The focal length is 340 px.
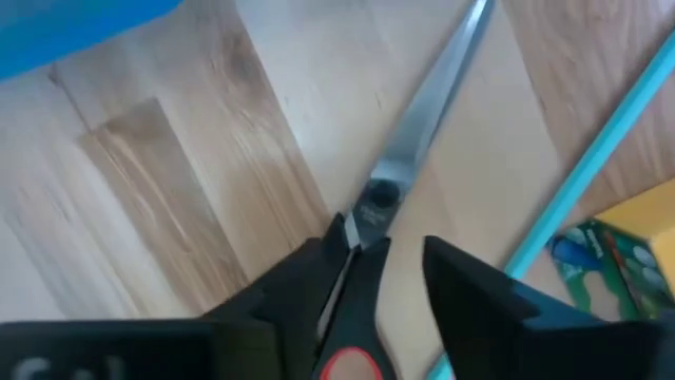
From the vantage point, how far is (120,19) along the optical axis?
0.118m

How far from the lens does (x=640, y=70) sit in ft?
0.398

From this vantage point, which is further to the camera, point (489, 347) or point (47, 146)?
point (47, 146)

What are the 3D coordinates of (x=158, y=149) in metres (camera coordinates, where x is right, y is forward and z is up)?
(-0.074, 0.139, 0.018)

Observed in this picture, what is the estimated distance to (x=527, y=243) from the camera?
0.436 ft

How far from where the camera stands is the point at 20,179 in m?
0.145

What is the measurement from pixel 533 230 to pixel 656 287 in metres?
0.041

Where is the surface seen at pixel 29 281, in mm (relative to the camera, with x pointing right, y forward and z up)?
(-141, 153, -40)

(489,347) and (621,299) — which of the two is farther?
(621,299)

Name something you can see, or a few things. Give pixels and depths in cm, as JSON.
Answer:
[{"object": "scissors", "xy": [382, 201], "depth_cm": 13.2}, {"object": "teal pencil", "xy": [587, 168], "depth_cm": 12.5}]

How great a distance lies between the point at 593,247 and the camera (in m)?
0.132

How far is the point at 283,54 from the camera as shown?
0.422 feet

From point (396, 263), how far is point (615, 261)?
82 millimetres

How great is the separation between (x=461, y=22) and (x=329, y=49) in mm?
48

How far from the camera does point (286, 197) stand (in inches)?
5.48

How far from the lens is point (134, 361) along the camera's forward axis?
0.120 ft

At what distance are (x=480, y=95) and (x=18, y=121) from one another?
186 mm
